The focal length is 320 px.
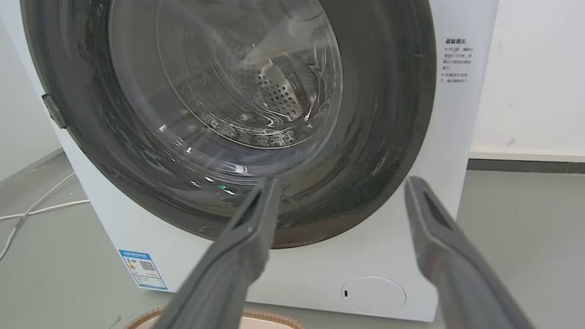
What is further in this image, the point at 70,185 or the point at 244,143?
the point at 70,185

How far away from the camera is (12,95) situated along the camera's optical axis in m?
1.288

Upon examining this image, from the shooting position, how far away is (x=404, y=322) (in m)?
0.593

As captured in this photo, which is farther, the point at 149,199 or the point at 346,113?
the point at 149,199

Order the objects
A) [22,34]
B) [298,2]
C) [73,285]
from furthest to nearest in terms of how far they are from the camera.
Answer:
[73,285] → [22,34] → [298,2]

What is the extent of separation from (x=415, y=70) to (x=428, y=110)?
4.5 cm

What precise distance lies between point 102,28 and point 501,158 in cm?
107.0

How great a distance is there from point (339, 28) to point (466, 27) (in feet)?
0.436

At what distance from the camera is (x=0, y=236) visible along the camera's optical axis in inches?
41.90

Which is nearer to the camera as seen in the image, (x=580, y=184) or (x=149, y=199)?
(x=149, y=199)

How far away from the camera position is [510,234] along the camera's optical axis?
0.748 m

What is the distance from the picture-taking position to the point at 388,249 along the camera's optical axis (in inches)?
19.67

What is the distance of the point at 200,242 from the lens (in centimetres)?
61.1

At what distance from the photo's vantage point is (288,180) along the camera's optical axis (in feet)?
1.506

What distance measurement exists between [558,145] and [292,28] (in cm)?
97.0

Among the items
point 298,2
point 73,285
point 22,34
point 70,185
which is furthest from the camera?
point 70,185

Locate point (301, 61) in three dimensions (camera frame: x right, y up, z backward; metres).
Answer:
(0.012, 0.135, -0.424)

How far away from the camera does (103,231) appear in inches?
39.82

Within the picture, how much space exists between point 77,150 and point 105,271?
43.4 centimetres

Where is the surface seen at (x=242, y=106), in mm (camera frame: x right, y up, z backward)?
(-75, 87, -494)

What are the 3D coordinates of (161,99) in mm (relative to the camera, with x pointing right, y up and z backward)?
(-192, 96, -502)

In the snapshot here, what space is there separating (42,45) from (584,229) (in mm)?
1136

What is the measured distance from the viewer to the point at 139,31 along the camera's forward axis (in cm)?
45.1
